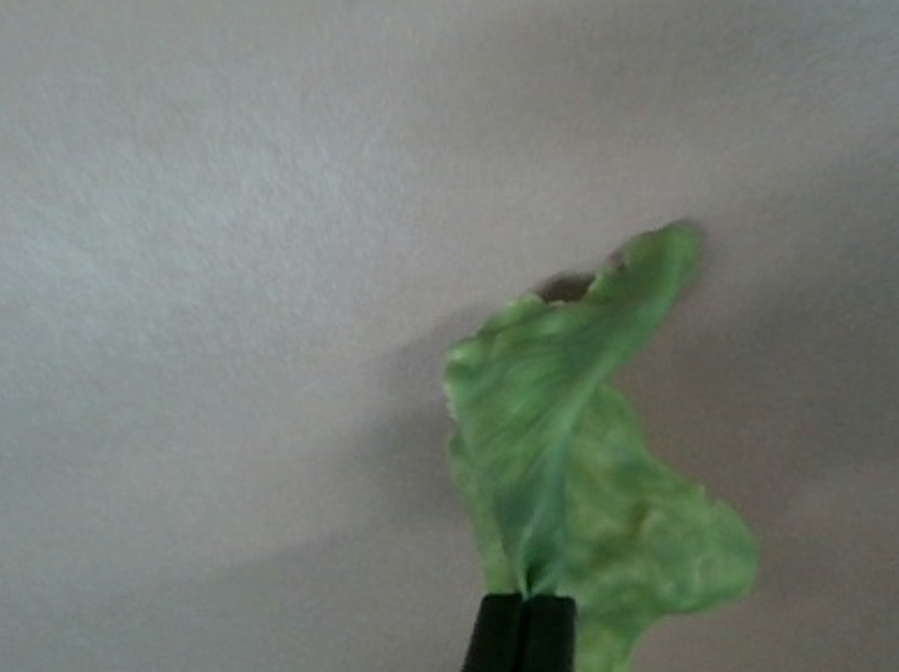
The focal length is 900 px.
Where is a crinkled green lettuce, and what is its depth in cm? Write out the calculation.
Pixel: (588, 520)
Endpoints: (566, 304), (630, 663)
Span in pixels = √((630 − 566)² + (663 − 304)²) = 365 px
Actual span ≈ 7.8 cm
Distance = focal length × actual span / span in pixels = 900 × 7.8 / 365 = 19.2 cm
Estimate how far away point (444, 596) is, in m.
0.234
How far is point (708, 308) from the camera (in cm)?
22.2
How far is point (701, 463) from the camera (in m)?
0.230
